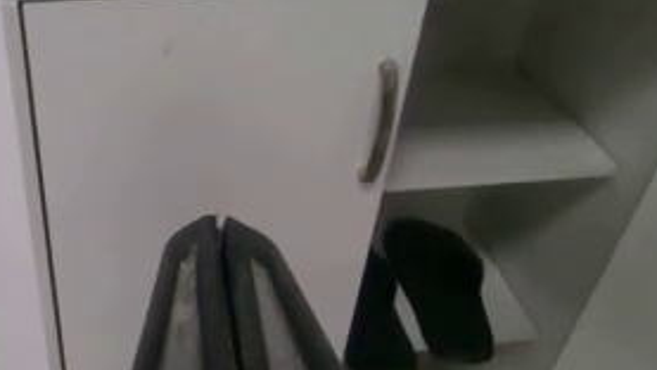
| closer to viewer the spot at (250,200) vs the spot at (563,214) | The spot at (250,200) |
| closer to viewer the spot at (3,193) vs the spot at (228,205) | The spot at (228,205) |
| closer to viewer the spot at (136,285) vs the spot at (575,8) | The spot at (136,285) |
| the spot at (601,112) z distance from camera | 770 mm |
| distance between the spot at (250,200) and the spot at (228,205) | 15 mm |
